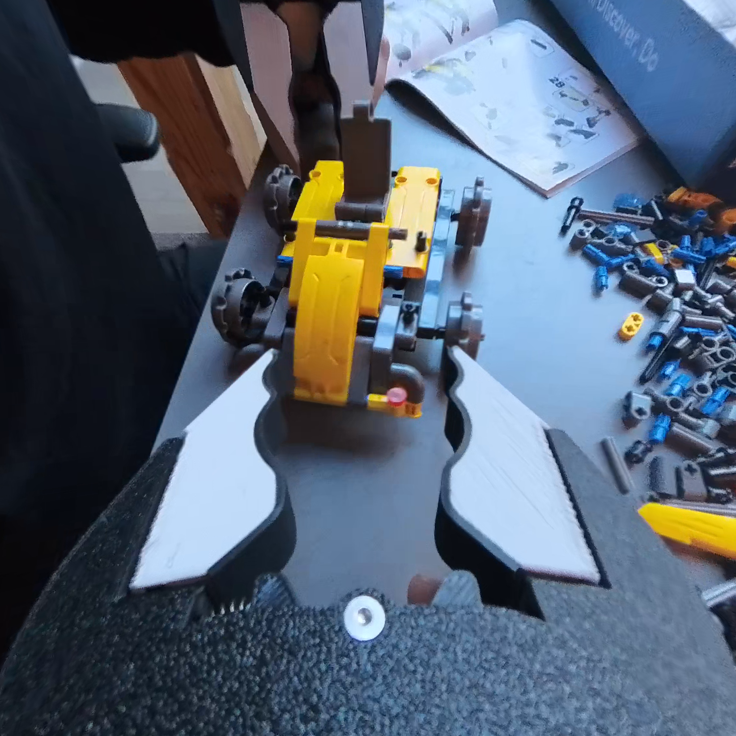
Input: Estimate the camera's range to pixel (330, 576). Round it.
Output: about 6 in
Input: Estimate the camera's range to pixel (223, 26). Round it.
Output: about 8 in
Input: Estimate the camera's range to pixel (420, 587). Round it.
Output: about 5 in
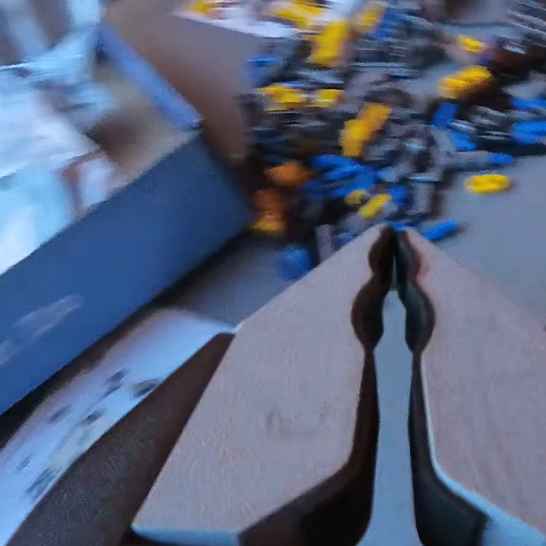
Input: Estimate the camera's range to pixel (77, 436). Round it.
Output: about 10 in
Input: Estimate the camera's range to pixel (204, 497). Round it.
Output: about 3 in
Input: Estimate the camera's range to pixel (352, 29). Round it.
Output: about 13 in
